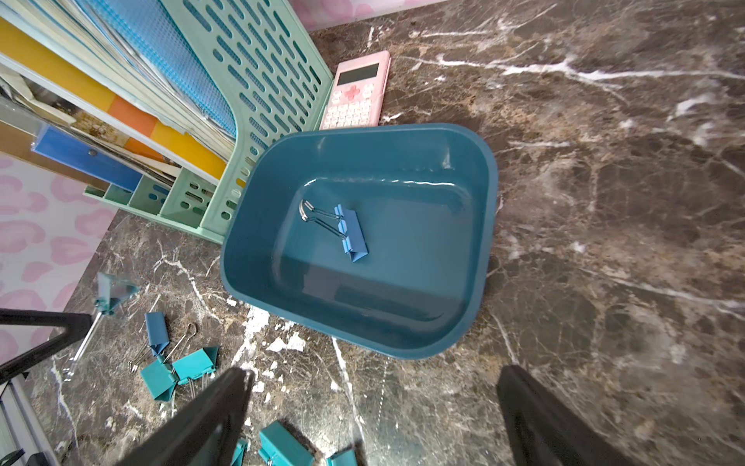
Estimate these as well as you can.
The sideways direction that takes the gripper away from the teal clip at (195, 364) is right.
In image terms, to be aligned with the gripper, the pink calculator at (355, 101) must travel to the right.
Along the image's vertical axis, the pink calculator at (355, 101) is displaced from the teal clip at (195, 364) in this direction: up.
